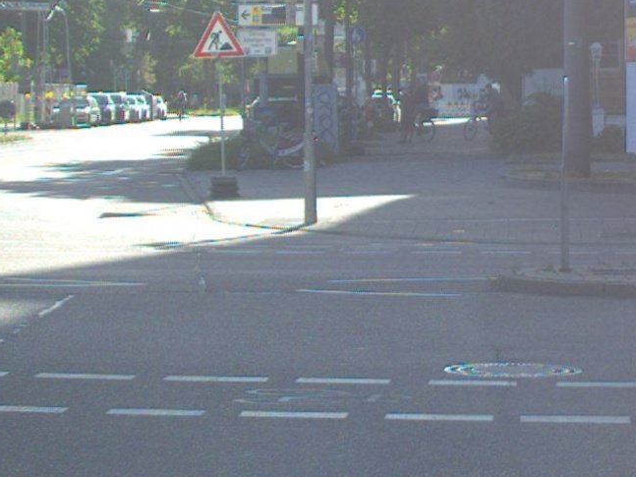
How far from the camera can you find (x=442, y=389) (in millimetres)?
18008

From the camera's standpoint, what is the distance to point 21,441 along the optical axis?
15393 mm

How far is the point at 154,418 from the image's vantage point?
16328 millimetres

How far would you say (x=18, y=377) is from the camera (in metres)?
18.3

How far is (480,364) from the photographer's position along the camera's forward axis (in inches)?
767

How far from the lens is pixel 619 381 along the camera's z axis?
1853 cm
